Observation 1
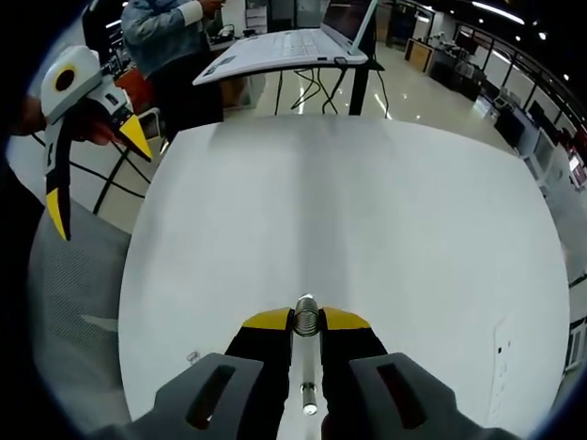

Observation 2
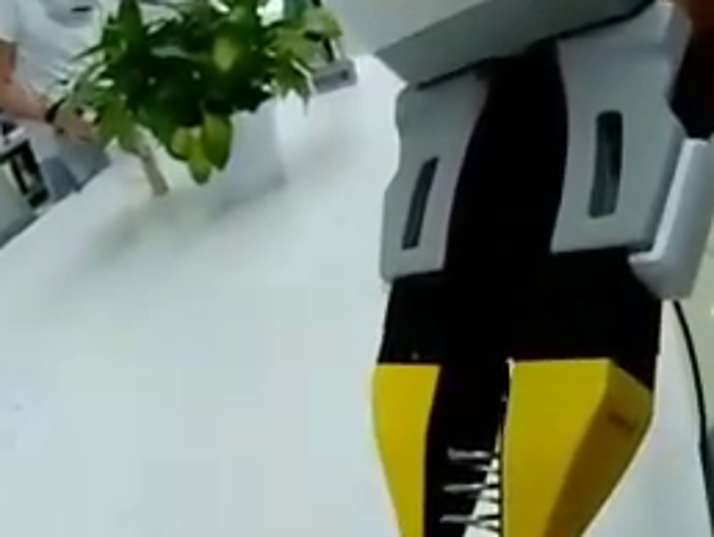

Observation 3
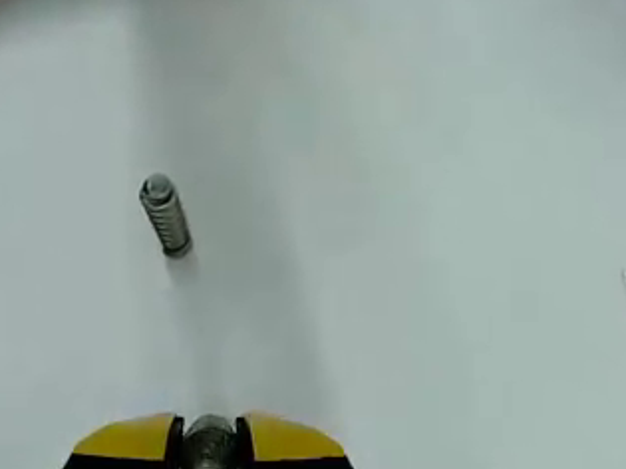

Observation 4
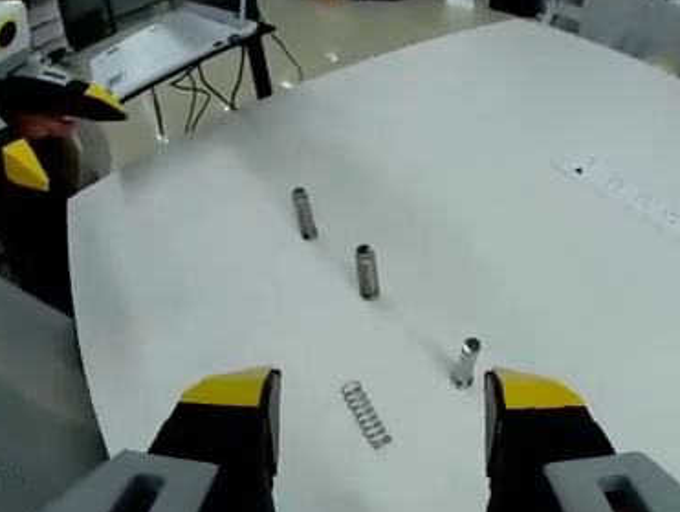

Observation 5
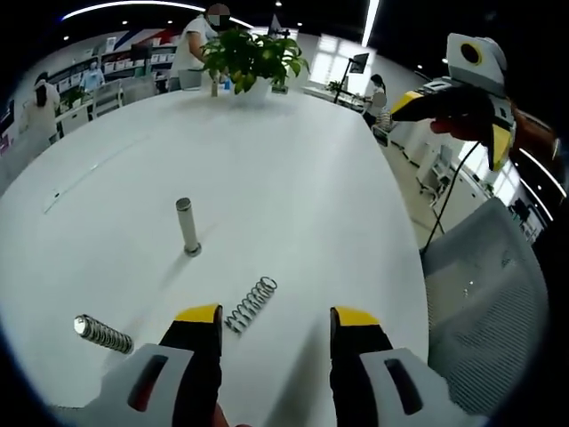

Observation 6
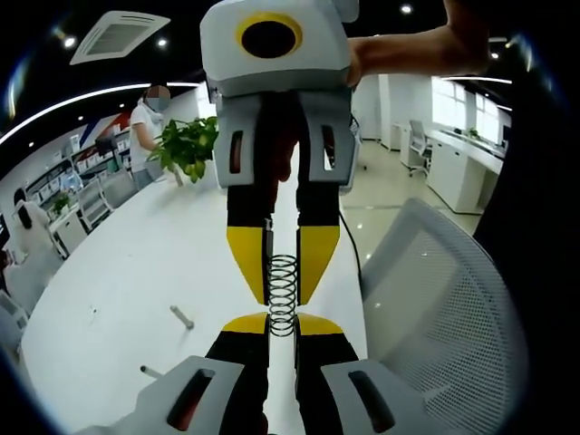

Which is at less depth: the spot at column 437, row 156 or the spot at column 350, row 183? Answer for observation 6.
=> the spot at column 350, row 183
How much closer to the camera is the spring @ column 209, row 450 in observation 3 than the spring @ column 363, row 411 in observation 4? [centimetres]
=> 17.0 centimeters
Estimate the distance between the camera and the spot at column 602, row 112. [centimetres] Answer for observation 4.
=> 49.7 centimeters
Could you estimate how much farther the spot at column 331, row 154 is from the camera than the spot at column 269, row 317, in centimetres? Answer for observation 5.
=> 26.2 centimeters
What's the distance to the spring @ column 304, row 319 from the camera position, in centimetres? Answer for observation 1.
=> 10.8 centimeters
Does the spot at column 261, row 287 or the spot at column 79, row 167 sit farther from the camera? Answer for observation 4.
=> the spot at column 79, row 167
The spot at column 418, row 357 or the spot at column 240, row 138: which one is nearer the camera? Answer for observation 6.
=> the spot at column 240, row 138
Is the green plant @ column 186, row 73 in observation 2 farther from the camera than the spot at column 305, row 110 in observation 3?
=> yes
